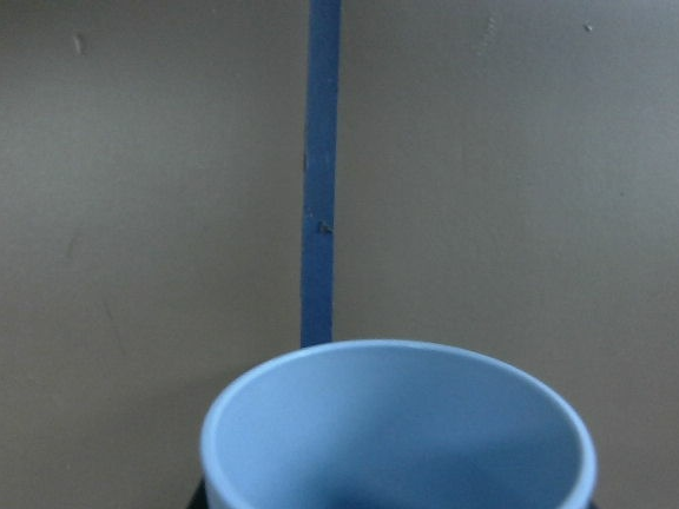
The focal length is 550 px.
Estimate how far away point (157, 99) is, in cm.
17.0
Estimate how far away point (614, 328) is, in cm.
19.6
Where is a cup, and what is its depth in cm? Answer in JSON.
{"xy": [364, 453], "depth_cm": 15.0}
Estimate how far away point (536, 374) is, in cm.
19.0
